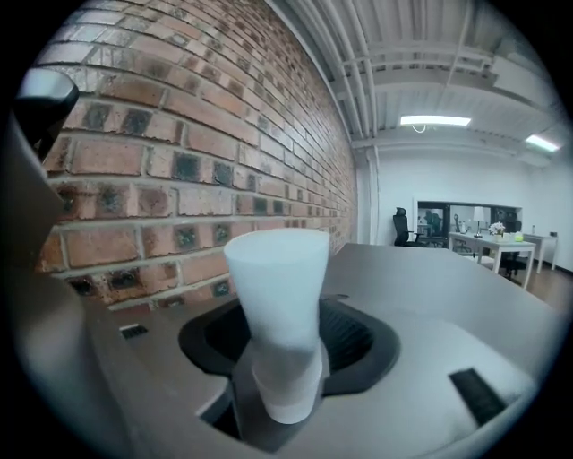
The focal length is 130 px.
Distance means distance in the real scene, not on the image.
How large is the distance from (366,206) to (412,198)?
3.490 feet

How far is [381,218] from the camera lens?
2669mm

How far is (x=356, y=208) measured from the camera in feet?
8.953

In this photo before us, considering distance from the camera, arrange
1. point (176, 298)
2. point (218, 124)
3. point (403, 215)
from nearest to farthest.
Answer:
1. point (176, 298)
2. point (218, 124)
3. point (403, 215)

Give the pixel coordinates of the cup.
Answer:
(276, 288)

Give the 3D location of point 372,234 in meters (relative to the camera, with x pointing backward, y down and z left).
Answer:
(-2.667, 0.209, -1.847)

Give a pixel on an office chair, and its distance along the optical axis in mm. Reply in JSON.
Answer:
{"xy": [405, 229], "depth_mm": 2289}

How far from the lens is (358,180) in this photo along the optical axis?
117.25 inches

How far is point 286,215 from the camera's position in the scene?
1.506ft

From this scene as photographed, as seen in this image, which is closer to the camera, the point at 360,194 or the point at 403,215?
the point at 403,215

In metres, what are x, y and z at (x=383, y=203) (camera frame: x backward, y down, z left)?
(-2.642, -0.485, -2.133)

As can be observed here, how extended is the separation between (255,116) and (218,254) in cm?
37.0

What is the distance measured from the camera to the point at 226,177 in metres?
0.263

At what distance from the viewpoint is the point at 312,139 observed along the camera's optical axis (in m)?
0.652

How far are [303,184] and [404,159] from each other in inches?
132.56

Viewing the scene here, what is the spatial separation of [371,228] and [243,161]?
120.82 inches

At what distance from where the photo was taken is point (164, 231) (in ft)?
0.552

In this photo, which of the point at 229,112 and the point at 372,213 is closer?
the point at 229,112

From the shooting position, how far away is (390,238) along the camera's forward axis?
259.2cm
